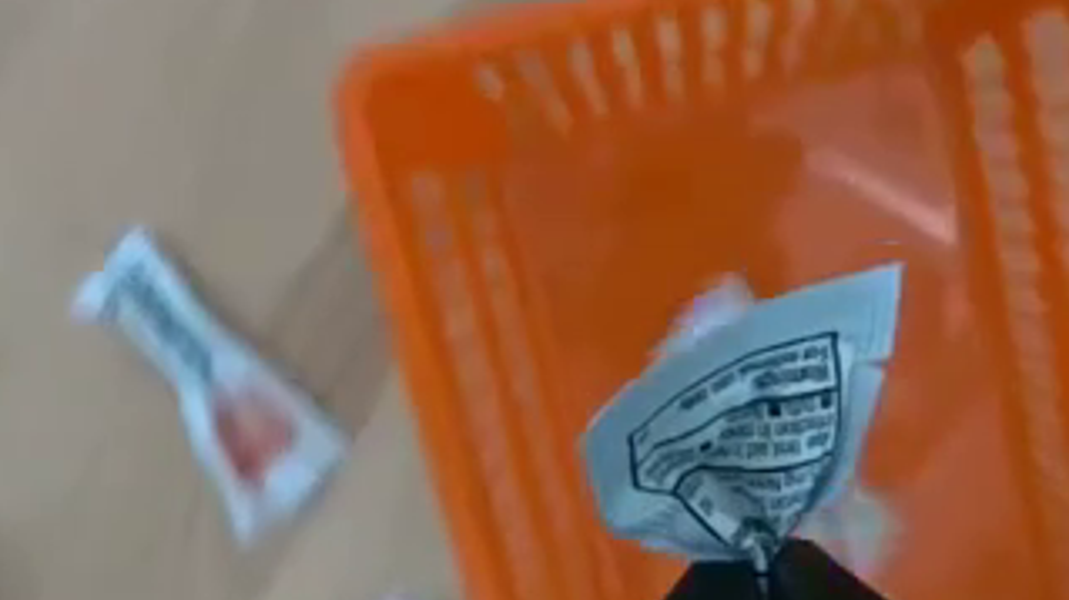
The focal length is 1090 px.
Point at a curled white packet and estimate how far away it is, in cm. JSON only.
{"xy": [263, 437], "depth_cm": 21.4}
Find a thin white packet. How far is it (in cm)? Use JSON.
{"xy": [725, 440], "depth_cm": 10.2}
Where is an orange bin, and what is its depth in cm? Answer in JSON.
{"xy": [815, 108], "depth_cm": 20.1}
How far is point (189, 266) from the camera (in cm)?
21.2
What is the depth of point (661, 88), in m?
0.191
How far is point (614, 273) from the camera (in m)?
0.208
